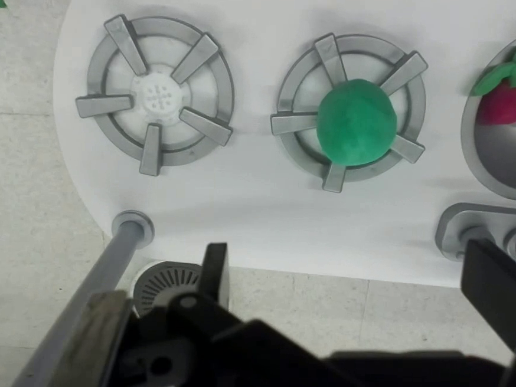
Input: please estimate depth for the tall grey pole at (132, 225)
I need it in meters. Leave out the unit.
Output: 0.468
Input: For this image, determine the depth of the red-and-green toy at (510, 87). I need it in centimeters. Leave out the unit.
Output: 39.3
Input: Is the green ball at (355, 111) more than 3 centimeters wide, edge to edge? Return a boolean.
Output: True
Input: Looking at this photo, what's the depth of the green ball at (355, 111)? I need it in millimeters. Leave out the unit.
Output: 343
